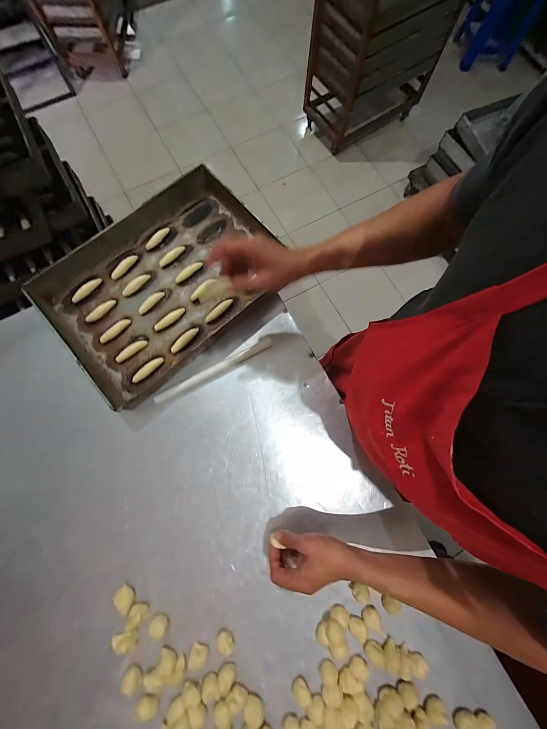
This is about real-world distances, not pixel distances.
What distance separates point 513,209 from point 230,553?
639 millimetres

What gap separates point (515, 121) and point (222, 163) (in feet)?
6.494

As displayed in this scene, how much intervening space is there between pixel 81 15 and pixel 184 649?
307.2 centimetres

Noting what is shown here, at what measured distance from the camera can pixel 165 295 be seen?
1.958 ft

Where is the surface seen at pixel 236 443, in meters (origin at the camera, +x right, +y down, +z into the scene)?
(-0.078, 0.170, 0.539)

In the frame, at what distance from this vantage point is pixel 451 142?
1.441 meters

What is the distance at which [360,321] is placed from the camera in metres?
1.429

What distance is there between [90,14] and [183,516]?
9.374ft

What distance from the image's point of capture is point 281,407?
0.557 meters

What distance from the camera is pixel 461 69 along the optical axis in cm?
168.5

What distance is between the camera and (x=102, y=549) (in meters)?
0.504

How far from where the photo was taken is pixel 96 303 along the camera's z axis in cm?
57.6

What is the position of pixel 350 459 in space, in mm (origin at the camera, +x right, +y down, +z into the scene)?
(165, 202, 533)

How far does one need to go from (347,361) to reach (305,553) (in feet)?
1.137

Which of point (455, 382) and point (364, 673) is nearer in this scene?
point (455, 382)

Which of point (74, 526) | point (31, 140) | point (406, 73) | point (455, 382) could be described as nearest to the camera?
point (455, 382)

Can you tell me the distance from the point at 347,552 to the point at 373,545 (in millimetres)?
146

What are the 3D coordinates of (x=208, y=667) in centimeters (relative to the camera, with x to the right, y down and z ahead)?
(-11.6, 54.3, 44.7)

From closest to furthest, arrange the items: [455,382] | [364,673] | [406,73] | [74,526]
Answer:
[455,382]
[364,673]
[74,526]
[406,73]

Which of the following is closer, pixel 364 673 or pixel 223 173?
pixel 364 673

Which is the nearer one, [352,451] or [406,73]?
[352,451]

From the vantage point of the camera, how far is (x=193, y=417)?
1.776 ft

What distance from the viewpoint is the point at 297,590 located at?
1.324ft
